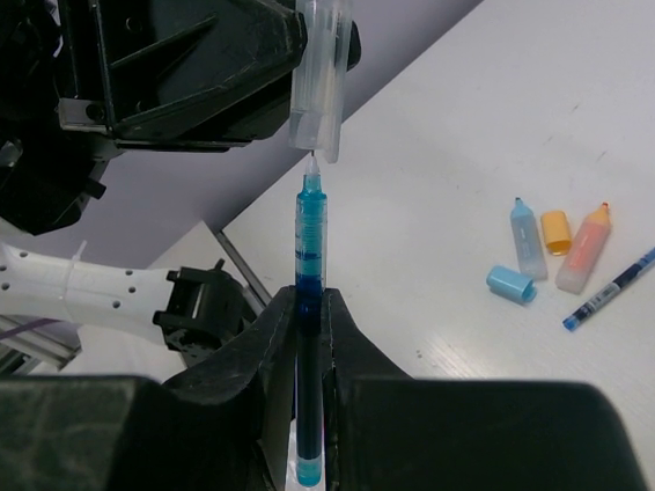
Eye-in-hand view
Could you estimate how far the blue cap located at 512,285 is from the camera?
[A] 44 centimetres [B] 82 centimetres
A

